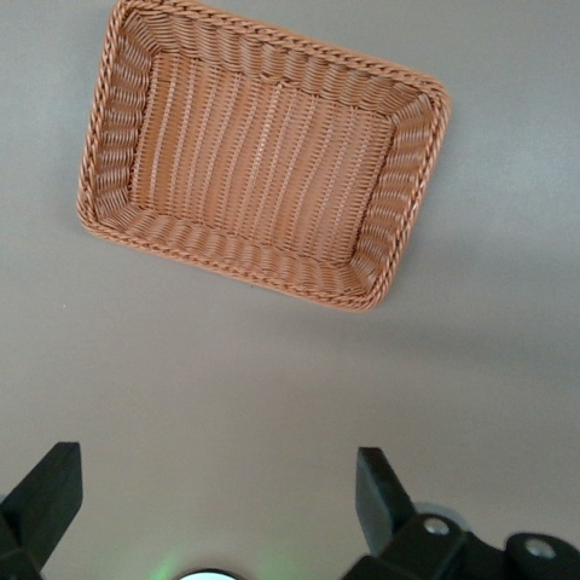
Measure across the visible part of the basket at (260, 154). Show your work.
Real size ≈ 34.3 cm
Opposite edges: (94, 103), (419, 201)
Size in pixels = √((419 - 94)² + (201 - 103)²) = 339 px
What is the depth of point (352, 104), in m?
0.508
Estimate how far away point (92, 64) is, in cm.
51.7
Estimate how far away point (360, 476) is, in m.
0.145
